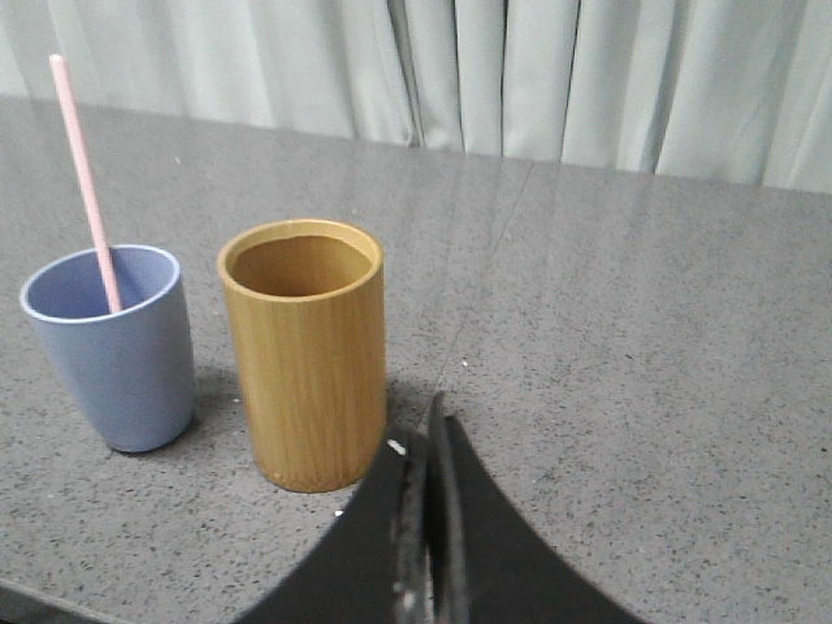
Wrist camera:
What's your best estimate of how long the bamboo cylinder at (306, 358) is?
(A) 6.0 inches
(B) 10.7 inches
A
Can the hand, opened 4.9 inches, get around the bamboo cylinder at (306, 358)?
(A) No
(B) Yes
B
As seen in the photo, which lies farther from the camera: the chopstick at (85, 183) or the bamboo cylinder at (306, 358)?
(A) the chopstick
(B) the bamboo cylinder
A
